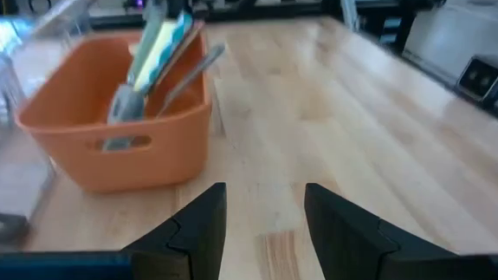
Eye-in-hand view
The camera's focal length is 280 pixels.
the tray at pixel [119, 127] further from lens than the spot at pixel [360, 90]
Format: JSON
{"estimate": false}
The spot at pixel [419, 71] is how far from the camera? I need it in cm. Format: JSON
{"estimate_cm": 44.2}
In this picture, how far from the camera is the spot at pixel [186, 243]? I need it in cm. Format: JSON
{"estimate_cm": 6.1}
Give the range difference of the spot at pixel [458, 140] relative to the spot at pixel [76, 248]. I need it in cm. Format: JSON
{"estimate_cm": 10.6}
What is the distance between the camera and the spot at pixel [227, 255]? I need it in cm. Format: JSON
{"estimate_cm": 19.6}
Depth estimate for the spot at pixel [80, 149], please. I need it in cm. Format: JSON
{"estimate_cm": 19.6}
Can you measure the tray at pixel [119, 127] to the spot at pixel [186, 243]? I need it in cm. Format: JSON
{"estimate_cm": 15.2}
